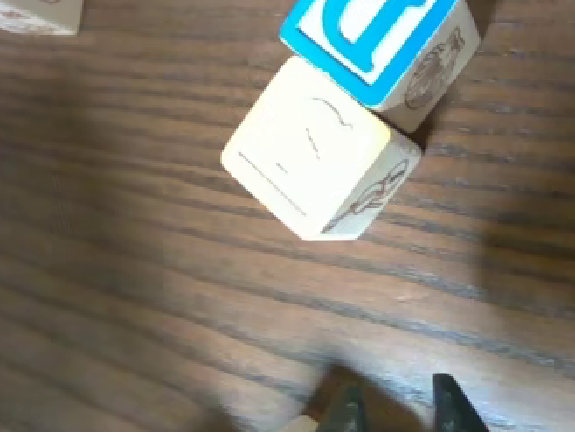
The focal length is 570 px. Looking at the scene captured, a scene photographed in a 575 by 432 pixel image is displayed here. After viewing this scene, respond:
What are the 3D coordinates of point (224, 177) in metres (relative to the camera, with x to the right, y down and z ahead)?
(-0.017, -0.011, 0.166)

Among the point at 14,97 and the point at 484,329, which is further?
the point at 14,97

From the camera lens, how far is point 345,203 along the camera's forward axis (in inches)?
4.71

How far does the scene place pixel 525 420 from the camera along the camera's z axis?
126mm

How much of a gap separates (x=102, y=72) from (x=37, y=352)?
0.091 meters

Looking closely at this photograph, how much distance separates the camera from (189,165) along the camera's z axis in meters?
0.172

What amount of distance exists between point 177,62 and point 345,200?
0.274 ft

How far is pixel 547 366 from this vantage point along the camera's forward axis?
125mm

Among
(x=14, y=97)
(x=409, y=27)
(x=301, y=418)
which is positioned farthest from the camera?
(x=14, y=97)

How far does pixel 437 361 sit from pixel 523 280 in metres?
0.029

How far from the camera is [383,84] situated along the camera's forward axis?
11.5cm

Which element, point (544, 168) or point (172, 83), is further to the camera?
point (172, 83)

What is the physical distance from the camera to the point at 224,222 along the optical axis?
0.166 metres

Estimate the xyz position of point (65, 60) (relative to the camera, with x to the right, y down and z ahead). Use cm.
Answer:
(-6.9, -5.0, 19.5)

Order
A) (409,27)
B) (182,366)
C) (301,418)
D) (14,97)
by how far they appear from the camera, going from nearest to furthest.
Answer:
1. (409,27)
2. (301,418)
3. (182,366)
4. (14,97)

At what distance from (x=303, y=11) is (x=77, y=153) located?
98 millimetres

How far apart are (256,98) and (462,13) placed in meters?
0.066

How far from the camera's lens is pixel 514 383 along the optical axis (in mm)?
128

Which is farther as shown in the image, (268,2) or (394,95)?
(268,2)

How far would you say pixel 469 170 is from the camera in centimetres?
13.5

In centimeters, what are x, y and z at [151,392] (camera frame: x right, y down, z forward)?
(-3.9, 5.2, 17.5)

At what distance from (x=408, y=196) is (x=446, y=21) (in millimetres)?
46

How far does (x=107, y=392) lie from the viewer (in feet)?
0.596
